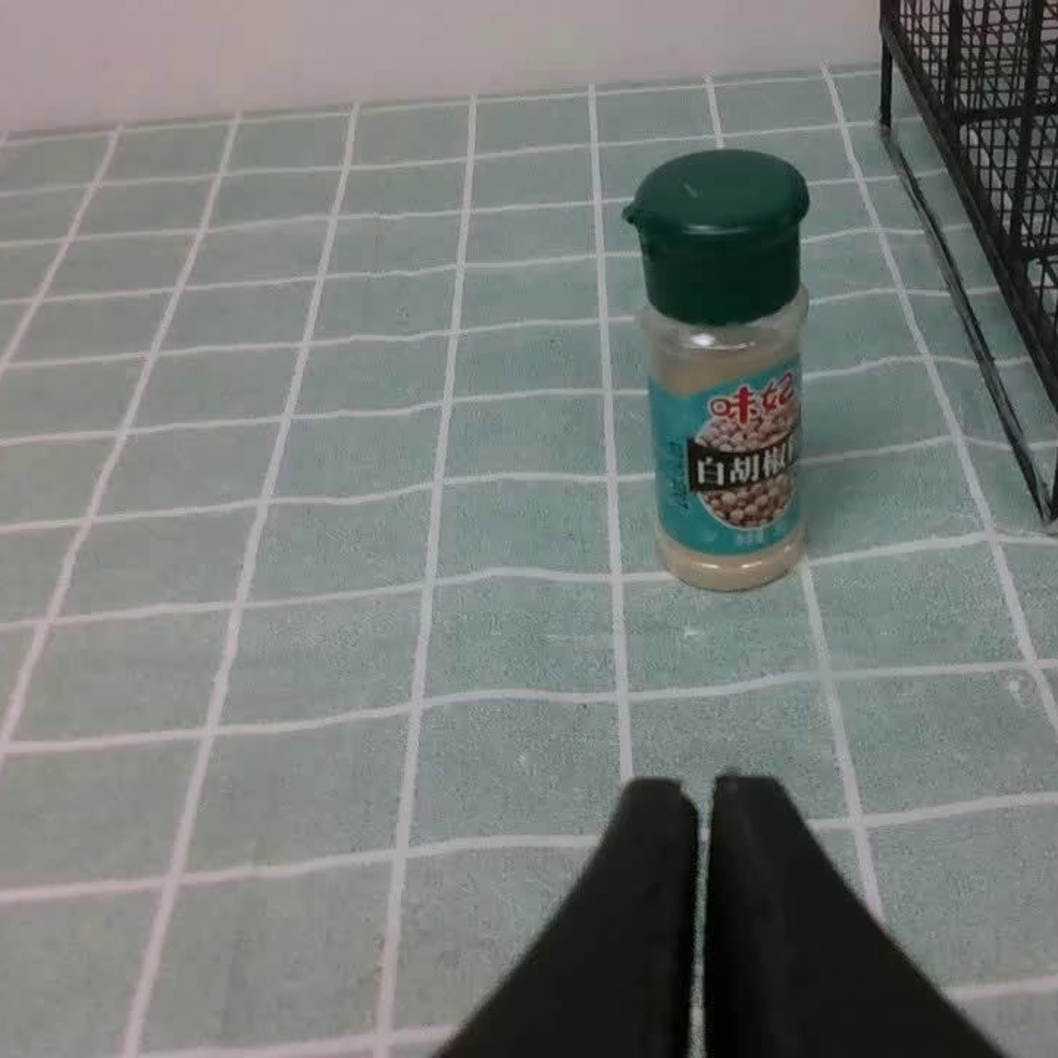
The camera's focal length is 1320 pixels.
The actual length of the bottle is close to 104mm.
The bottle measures 34mm across.
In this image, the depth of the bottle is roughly 285mm.
